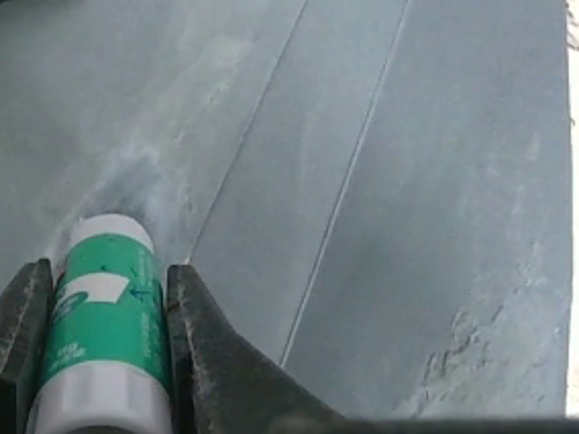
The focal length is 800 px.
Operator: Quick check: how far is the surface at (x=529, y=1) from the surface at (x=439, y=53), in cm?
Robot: Looks like 2.1 centimeters.
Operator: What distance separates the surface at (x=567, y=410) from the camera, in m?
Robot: It's roughly 0.189 meters from the lens.
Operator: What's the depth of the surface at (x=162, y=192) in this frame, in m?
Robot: About 0.163 meters.
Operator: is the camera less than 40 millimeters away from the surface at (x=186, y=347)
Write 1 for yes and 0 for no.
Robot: 0
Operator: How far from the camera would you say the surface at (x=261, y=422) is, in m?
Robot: 0.080 meters.
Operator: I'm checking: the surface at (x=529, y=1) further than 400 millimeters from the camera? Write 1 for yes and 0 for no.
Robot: 0
